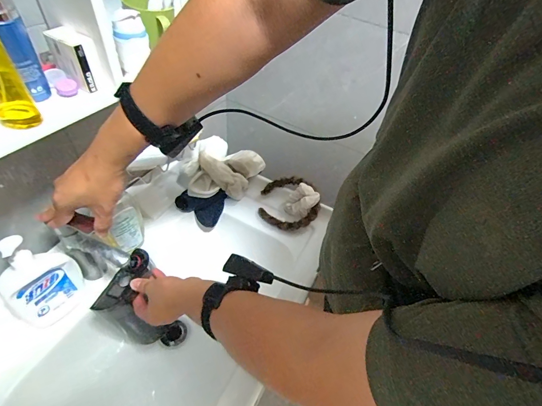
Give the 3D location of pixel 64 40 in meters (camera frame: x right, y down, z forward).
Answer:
(-0.263, -0.208, 0.411)

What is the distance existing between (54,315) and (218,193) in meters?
0.40

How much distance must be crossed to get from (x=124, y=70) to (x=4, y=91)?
15.9cm

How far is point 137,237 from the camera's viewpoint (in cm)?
68.0

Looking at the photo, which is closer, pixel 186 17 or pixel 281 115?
pixel 186 17

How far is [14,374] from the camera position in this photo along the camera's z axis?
0.55m

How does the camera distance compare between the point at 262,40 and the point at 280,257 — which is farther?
the point at 280,257

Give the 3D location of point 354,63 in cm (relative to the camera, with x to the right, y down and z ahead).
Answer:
(19.3, -32.0, 69.4)

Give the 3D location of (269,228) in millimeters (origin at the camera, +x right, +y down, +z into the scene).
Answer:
(-2, 65, 787)

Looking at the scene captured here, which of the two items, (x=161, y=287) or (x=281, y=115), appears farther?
(x=281, y=115)

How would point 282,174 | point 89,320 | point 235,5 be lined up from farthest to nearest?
point 282,174 → point 89,320 → point 235,5

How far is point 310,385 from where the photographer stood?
0.24 m

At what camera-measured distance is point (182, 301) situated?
0.45 meters

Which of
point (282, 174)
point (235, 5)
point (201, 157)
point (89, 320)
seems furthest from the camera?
point (282, 174)

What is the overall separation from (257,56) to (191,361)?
0.63 m

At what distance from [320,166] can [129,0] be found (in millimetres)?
620

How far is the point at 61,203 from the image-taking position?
1.436 feet

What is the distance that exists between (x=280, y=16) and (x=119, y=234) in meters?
0.52

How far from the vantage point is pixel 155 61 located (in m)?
0.34

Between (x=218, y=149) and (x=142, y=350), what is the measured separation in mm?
533

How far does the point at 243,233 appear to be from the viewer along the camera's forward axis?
782mm

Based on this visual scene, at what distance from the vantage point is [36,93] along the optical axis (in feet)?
1.38

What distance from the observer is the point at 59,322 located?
0.60m
